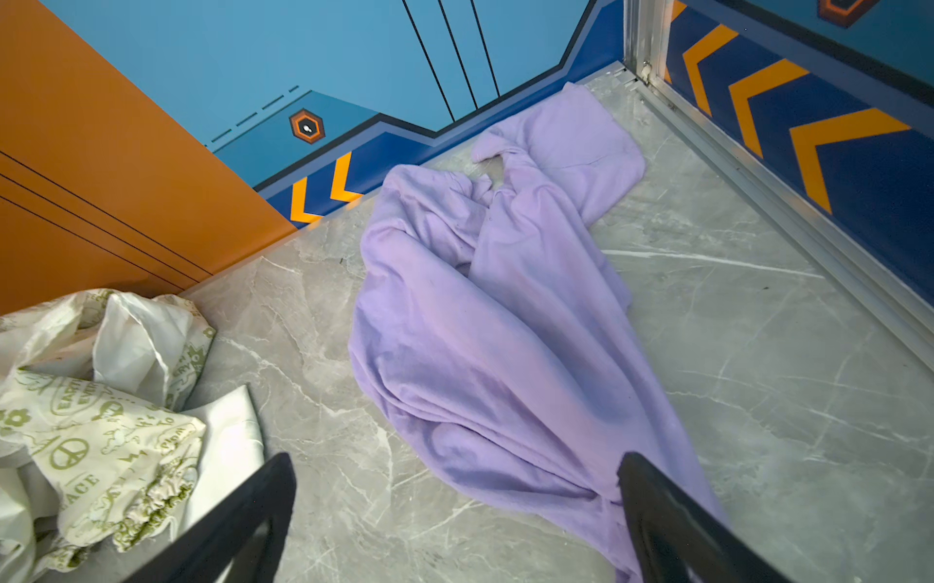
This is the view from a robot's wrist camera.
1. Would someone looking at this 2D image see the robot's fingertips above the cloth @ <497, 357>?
no
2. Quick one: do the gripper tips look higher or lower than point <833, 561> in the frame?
higher
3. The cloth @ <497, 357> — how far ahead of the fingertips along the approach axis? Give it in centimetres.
14.7cm
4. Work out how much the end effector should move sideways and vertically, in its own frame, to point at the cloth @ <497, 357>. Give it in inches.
right 1.4in; down 3.2in
